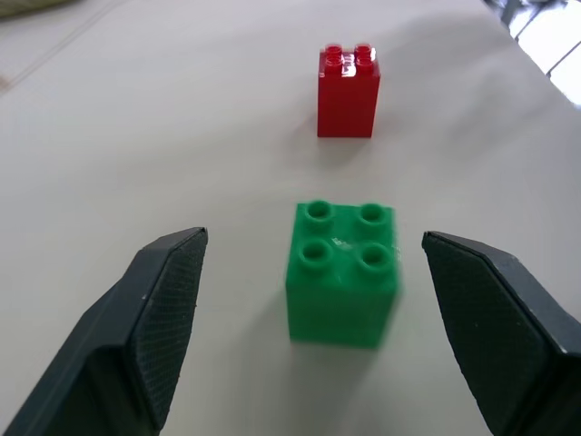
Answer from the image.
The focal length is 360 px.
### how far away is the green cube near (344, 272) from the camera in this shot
0.099 m

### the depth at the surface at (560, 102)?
0.212 m

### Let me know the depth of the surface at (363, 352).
0.117 m

